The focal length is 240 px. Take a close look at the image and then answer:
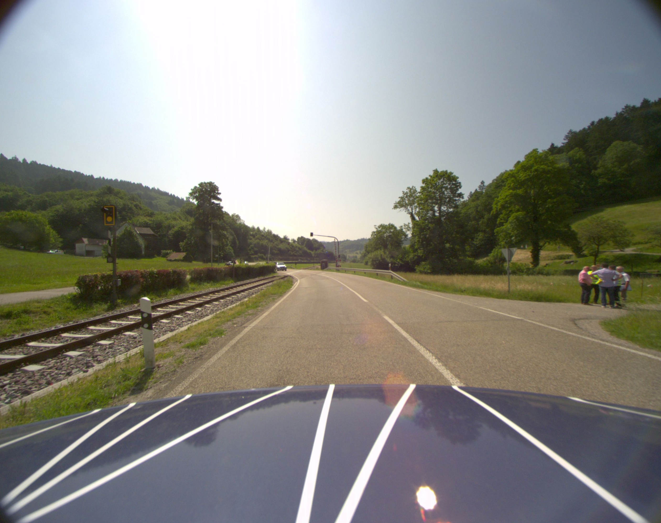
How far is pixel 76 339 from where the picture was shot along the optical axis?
616 centimetres

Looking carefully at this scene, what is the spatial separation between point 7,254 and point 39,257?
5094mm

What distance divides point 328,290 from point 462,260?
31.8 m

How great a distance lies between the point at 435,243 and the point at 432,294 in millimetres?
35373

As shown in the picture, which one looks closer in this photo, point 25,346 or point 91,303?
point 25,346

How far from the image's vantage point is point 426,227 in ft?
136

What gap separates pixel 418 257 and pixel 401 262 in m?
3.91

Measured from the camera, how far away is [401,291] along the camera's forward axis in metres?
12.2

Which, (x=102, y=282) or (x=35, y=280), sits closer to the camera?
(x=102, y=282)

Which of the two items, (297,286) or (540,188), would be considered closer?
(297,286)

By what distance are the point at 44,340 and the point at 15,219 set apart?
4015 inches

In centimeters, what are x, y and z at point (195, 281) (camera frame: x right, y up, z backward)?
(-998, -149, -1771)

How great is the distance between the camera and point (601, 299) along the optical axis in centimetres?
988

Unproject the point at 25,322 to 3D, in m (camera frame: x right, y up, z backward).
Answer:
(-9.52, -1.91, -7.49)

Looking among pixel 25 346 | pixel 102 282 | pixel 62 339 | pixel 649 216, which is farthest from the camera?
pixel 649 216

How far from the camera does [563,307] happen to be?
344 inches

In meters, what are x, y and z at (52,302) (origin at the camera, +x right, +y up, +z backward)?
(-10.71, -1.57, -9.25)

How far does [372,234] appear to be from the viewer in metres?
62.3

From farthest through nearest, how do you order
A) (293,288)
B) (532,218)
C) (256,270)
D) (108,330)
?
1. (532,218)
2. (256,270)
3. (293,288)
4. (108,330)

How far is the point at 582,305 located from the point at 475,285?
4.07 metres

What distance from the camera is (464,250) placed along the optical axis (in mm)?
39998

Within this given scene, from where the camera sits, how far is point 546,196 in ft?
128

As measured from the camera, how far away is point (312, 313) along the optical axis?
7.91 meters
